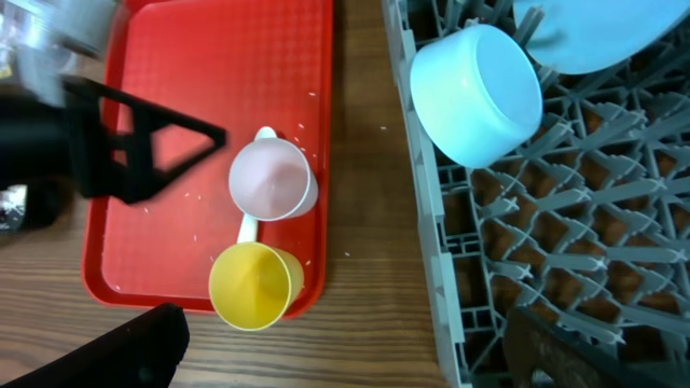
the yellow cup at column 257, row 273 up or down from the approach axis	Down.
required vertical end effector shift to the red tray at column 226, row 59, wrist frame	42 mm up.
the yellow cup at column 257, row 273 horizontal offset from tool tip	93 mm left.
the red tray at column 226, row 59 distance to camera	435 mm.
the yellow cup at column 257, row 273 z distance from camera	379 mm.
